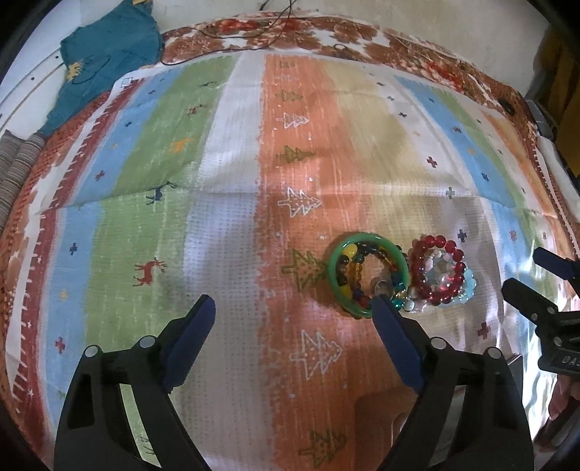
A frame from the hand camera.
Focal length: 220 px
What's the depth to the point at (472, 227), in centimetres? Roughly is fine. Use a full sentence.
The point at (472, 227) has a depth from the camera of 21 cm.
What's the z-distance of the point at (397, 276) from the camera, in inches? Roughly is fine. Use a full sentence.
The estimated depth of the point at (397, 276) from the camera is 7 in.
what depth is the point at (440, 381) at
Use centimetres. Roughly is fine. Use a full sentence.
The point at (440, 381) is at a depth of 5 cm.
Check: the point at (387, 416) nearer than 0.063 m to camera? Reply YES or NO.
NO
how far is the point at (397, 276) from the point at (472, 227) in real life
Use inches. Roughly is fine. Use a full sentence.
As the crow flies, the point at (472, 227) to the point at (397, 276) is 6 in.
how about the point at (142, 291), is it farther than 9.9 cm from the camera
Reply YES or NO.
YES
